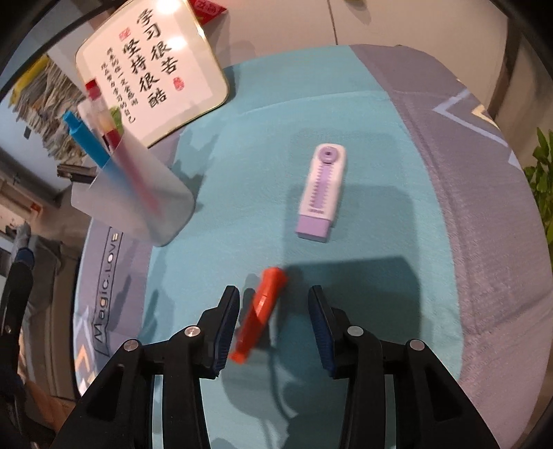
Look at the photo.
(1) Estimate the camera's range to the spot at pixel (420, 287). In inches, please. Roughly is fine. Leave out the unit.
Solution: 4
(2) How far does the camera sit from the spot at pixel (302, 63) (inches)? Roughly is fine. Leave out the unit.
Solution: 9
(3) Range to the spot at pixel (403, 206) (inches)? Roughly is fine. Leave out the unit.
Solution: 5
